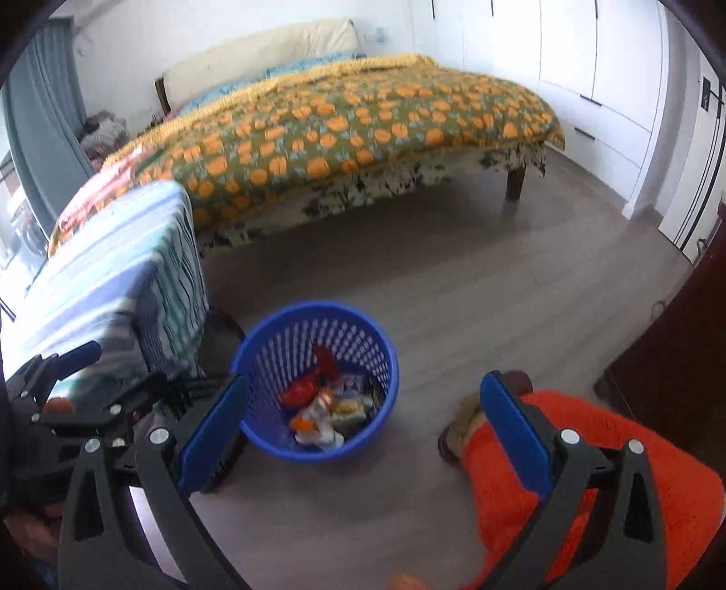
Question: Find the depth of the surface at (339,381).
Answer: about 21.9 in

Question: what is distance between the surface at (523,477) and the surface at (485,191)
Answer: about 47.3 in

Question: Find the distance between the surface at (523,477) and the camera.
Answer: about 2.6 in

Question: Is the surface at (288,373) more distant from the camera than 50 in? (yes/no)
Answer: no

